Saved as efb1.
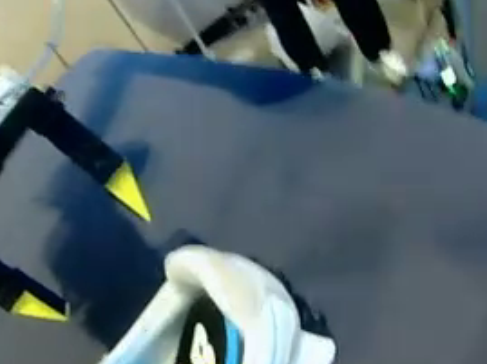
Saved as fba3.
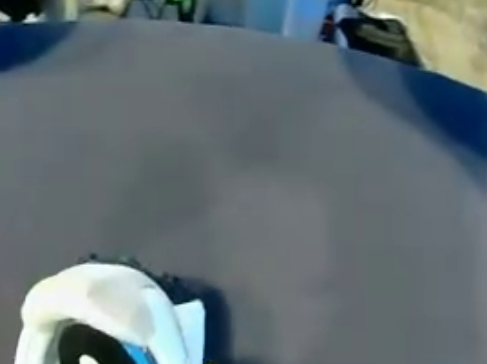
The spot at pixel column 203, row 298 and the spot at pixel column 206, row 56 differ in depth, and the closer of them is the spot at pixel column 203, row 298.
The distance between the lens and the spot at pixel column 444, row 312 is 24.5 centimetres.
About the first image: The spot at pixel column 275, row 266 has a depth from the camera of 29.4 centimetres.
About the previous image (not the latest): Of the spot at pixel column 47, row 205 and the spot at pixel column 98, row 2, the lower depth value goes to the spot at pixel column 47, row 205.
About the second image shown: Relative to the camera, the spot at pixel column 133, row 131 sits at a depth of 28.5 centimetres.
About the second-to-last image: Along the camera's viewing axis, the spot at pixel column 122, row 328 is 30.9 centimetres out.
